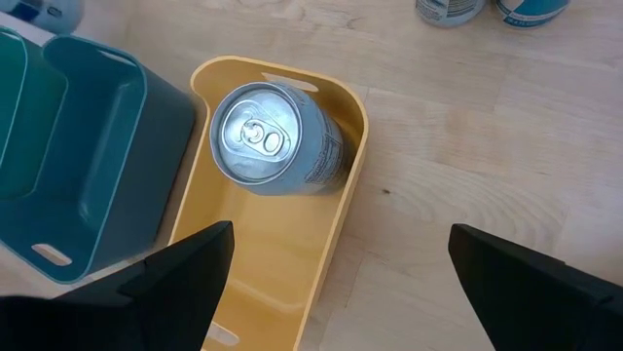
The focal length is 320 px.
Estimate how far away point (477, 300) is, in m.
0.091
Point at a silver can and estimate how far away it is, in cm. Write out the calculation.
Pixel: (279, 152)
Endpoints: (280, 83), (280, 194)
Span in pixels = 194 - 83 = 111 px
Actual span ≈ 5.9 cm
Depth = focal length · actual span / span in pixels = 320 · 5.9 / 111 = 17.0 cm
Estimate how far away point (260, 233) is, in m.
0.295
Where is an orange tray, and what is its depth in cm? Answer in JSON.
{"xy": [286, 225], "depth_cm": 28.8}
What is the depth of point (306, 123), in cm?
16.1
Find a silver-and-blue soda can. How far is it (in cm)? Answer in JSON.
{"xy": [535, 15], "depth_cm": 22.1}
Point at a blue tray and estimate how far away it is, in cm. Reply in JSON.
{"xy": [83, 223], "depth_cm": 35.3}
